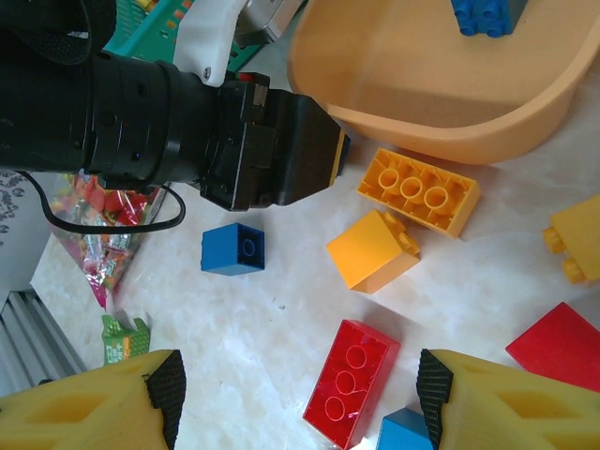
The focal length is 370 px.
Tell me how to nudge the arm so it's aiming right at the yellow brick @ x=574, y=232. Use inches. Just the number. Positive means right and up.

4.6, 0.1

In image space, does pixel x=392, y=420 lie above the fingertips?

no

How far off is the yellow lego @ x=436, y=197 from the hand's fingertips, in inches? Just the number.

5.8

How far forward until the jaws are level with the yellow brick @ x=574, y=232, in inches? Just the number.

2.8

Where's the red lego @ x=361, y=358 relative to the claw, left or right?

right

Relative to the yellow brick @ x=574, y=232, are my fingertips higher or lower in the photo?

lower

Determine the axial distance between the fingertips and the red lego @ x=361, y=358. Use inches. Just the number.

3.4

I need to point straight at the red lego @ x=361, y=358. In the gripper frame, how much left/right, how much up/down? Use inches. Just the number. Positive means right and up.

1.4, -3.3

